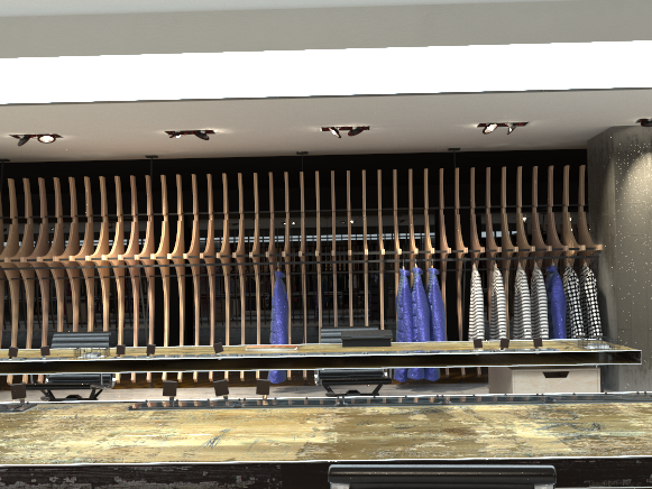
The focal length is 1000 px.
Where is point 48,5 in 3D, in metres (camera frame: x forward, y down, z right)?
(5.42, -1.30, -1.51)

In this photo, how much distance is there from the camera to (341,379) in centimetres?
742

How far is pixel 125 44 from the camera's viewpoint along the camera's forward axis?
18.4ft

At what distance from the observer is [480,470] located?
2056mm

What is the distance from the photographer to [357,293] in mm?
18546

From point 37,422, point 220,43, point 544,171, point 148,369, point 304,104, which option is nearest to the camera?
point 37,422

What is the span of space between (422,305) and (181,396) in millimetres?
2785

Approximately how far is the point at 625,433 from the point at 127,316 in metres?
16.2

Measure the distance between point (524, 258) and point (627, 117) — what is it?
201cm

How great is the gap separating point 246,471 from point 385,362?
4094 mm

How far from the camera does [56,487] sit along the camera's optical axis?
2751mm

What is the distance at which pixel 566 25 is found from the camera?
5.56m

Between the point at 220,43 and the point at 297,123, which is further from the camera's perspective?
the point at 297,123

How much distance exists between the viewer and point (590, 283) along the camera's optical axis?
35.1 ft

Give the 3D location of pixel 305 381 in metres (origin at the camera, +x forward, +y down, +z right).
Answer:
(11.66, 1.62, -0.24)

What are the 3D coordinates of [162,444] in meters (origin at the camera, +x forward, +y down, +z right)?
(3.11, 0.63, -0.51)

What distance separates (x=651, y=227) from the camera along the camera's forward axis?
34.0ft

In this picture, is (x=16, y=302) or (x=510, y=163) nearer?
(x=16, y=302)

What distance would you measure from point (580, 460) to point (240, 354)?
409cm

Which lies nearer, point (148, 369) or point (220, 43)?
point (220, 43)

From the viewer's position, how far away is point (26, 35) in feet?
18.5

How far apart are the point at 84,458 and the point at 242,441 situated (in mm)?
508

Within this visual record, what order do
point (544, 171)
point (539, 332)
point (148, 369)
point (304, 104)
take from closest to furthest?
point (148, 369), point (304, 104), point (539, 332), point (544, 171)
